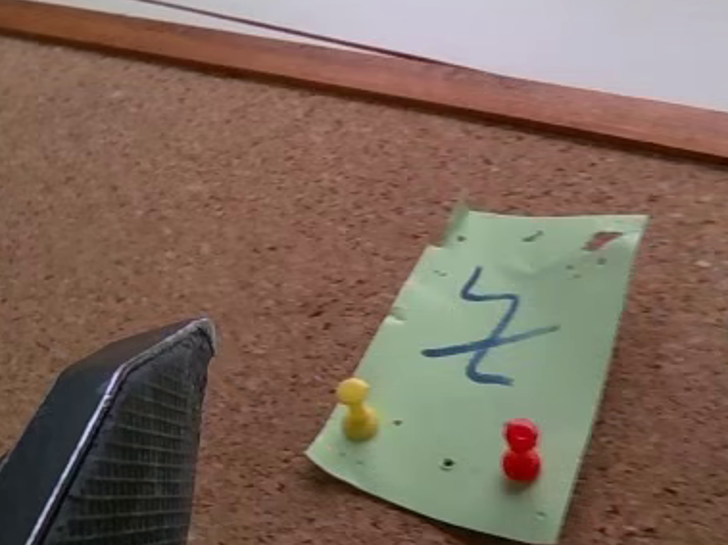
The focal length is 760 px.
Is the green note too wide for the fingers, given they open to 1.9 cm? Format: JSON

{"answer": true}

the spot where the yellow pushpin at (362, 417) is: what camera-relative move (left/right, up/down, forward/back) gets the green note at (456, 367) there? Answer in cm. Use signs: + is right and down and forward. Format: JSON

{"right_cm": -1.9, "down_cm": 0.9, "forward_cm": -0.8}

